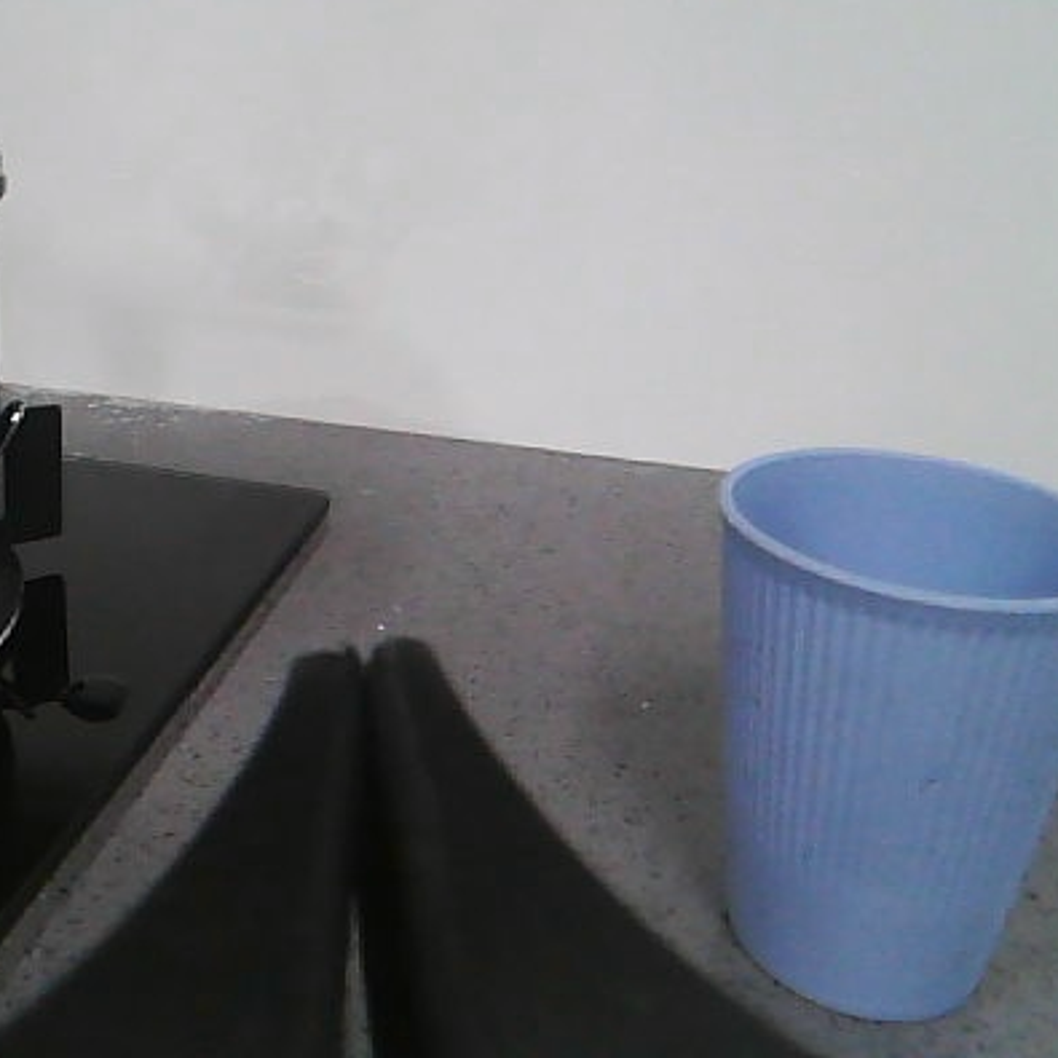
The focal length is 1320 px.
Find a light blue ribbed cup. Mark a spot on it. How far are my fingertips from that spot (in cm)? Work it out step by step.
Where the fingertips would meet: pixel (392, 745), depth ≈ 11.7 cm
Light blue ribbed cup: pixel (922, 609), depth ≈ 23.7 cm
Forward = object depth − fingertip depth = 23.7 − 11.7 = 12.0 cm
Right of the fingertips ≈ 9.7 cm
Down from the fingertips ≈ 0.8 cm
Straight-line distance = √(forward² + right² + down²) = √(12.0² + 9.7² + 0.8²) = 15.5 cm
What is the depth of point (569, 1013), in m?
0.062
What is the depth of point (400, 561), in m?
0.497
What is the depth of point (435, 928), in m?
0.071
